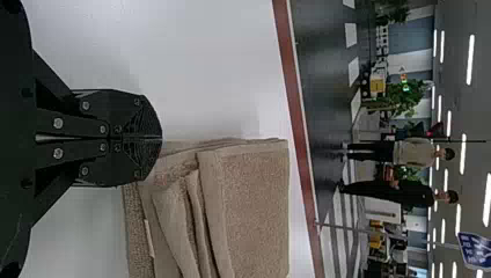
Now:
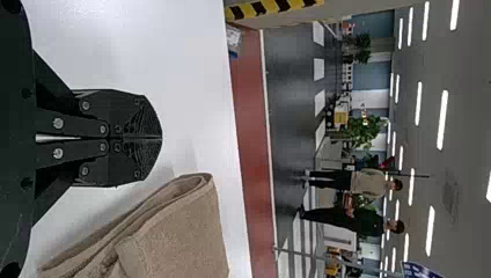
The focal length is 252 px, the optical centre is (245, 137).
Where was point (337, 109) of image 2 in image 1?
[373, 76]
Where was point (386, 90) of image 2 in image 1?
[428, 51]
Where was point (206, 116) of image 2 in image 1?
[255, 77]
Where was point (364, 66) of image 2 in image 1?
[401, 26]
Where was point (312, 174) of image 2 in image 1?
[350, 147]
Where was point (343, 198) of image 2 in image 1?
[384, 170]
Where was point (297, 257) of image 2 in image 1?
[338, 231]
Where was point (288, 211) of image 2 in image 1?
[328, 186]
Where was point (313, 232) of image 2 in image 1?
[353, 206]
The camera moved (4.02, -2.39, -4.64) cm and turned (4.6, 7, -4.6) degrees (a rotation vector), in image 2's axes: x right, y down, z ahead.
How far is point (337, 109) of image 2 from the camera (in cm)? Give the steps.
Match in image 1: (373, 76)
Lens distortion: small
Corrected for the turn = (373, 76) rotated by (-4.6, -7, 4.6) degrees = (338, 108)
Disparity in x = 338 - 337 = 1 px, too small to triangulate
Depth ≈ 836.3 cm
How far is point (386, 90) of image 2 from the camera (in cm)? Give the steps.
Match in image 1: (428, 51)
Lens distortion: small
Corrected for the turn = (428, 51) rotated by (-4.6, -7, 4.6) degrees = (386, 91)
Disparity in y = 91 - 90 = 1 px, too small to triangulate
Depth ≈ 1312.8 cm
